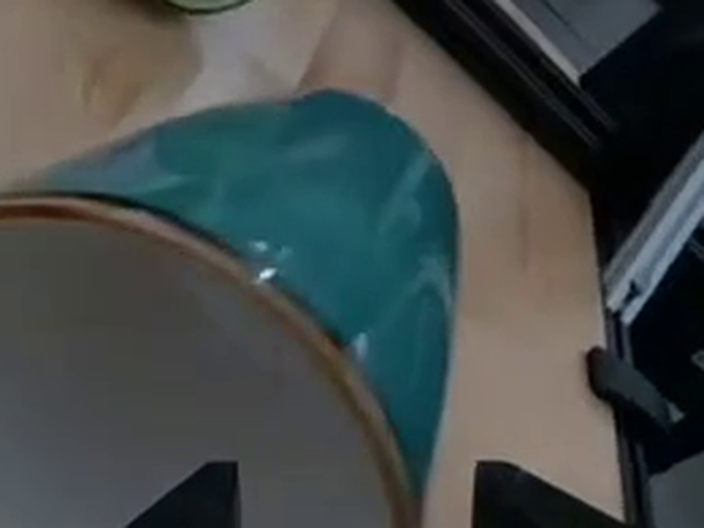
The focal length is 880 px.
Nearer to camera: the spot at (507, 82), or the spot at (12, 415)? the spot at (12, 415)
